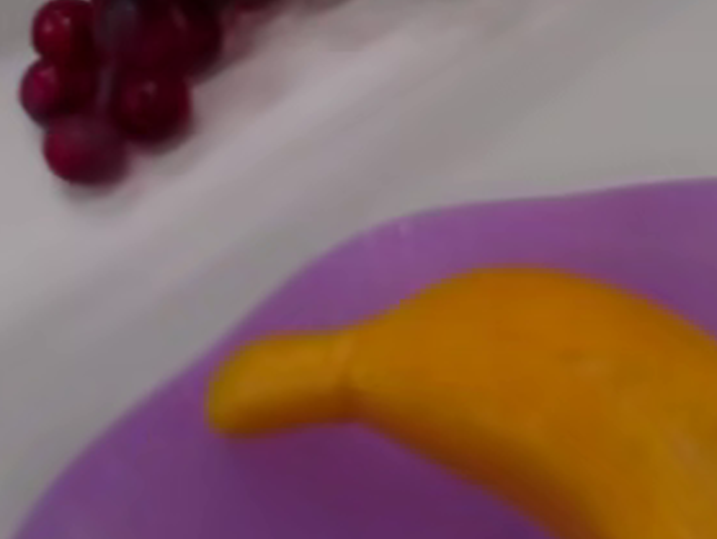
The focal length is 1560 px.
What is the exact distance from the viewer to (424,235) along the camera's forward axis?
0.918 ft

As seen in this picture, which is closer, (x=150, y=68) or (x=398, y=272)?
(x=398, y=272)

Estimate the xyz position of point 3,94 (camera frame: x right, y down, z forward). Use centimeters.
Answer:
(-8.8, -4.4, 39.9)

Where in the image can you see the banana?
[689,514]

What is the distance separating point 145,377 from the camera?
345mm

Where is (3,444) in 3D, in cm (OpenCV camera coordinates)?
(-7.4, 3.7, 34.2)

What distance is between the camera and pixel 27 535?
0.869 feet

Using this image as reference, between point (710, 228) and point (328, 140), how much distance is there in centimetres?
12.6

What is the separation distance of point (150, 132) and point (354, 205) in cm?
5.4

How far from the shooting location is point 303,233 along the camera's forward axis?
14.13 inches

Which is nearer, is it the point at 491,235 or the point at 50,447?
the point at 491,235

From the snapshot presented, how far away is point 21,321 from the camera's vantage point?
35.9 cm

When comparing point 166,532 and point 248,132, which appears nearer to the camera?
point 166,532

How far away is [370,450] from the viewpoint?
27.4 centimetres

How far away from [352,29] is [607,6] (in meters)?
0.064

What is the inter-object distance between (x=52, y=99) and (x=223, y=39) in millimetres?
45

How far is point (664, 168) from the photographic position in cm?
35.1

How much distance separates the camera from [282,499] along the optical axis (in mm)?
272
